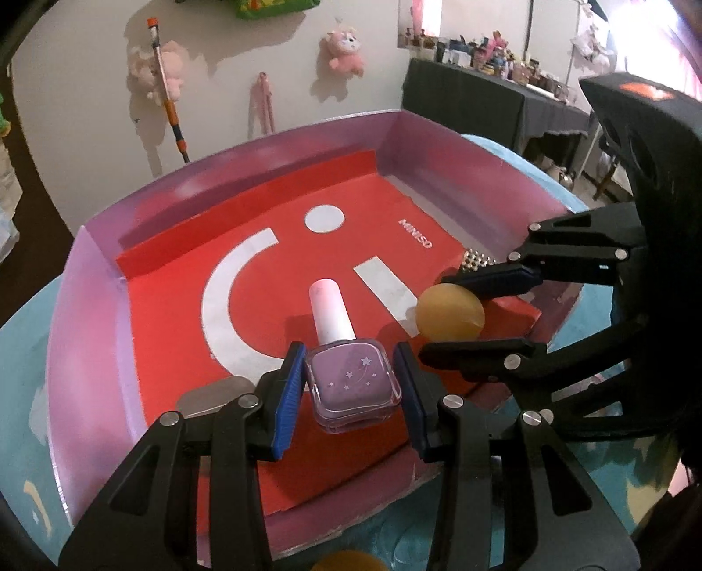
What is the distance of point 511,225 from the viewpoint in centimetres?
18.7

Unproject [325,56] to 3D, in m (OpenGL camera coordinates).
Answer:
(-0.101, 0.975, -0.880)

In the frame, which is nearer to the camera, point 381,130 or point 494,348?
point 494,348

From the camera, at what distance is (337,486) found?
10.2 cm

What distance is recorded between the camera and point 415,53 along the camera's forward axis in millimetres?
1020

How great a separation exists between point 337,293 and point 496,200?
0.502 feet

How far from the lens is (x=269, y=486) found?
10.0 cm

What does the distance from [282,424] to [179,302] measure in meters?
0.144

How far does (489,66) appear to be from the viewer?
102.7 centimetres

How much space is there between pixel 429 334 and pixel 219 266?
0.155 meters

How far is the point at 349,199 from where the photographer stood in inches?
9.17

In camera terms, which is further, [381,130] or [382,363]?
[381,130]

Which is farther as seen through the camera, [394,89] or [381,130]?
[394,89]

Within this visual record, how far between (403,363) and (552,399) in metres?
0.064

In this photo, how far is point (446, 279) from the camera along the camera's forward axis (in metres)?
0.146

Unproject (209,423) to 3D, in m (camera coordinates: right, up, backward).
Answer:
(-0.043, -0.044, -0.067)

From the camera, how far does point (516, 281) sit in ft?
0.399

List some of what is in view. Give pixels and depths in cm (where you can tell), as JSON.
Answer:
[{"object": "pink box", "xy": [88, 334]}, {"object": "purple nail polish bottle", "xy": [353, 387], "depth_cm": 9.7}, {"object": "orange ball", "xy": [349, 562]}]
